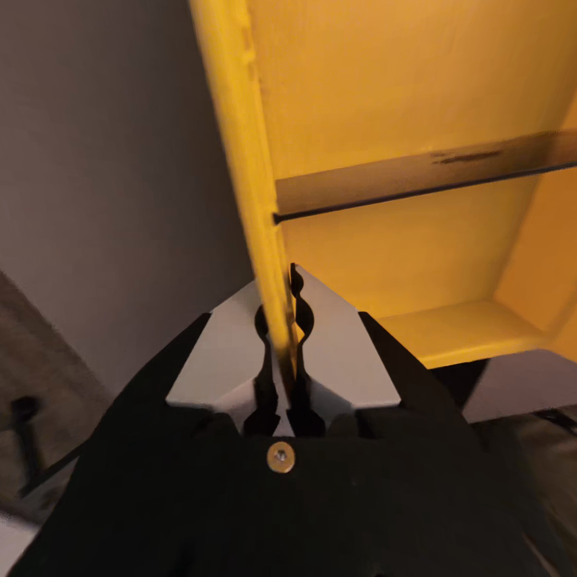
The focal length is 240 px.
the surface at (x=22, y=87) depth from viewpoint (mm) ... 115
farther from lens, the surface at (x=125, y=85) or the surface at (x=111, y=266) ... surface at (x=111, y=266)
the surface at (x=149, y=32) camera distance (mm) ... 110
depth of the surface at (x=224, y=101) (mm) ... 57
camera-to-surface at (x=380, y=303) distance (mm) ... 207
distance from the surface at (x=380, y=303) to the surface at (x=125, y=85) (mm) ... 214
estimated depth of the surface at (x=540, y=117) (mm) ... 145
